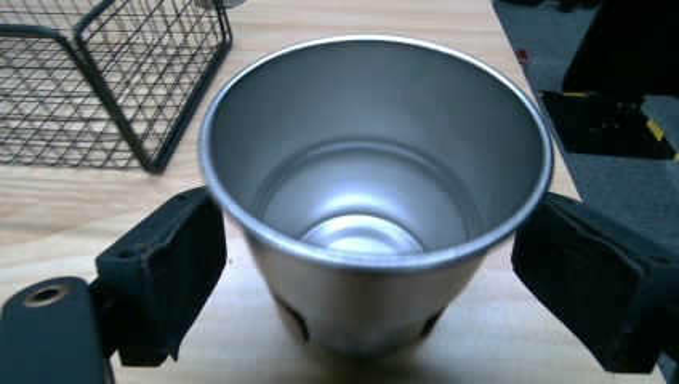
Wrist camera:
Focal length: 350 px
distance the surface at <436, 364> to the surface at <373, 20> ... 269 mm
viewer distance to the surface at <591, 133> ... 1122 mm
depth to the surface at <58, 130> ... 204 mm
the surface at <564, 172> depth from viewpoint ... 182 mm
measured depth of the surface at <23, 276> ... 148 mm
